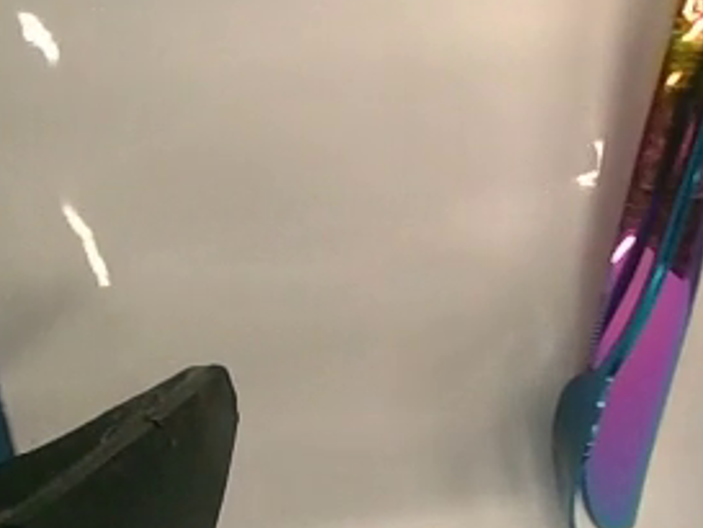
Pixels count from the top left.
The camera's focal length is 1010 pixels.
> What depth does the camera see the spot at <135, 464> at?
Approx. 11.9 cm.
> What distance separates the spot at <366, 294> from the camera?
Approx. 19.9 cm.
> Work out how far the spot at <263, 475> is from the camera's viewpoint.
Approx. 21.2 cm.
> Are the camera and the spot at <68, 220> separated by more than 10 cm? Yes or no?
Yes.
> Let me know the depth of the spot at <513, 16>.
Approx. 17.7 cm.
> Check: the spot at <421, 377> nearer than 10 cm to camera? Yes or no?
No.
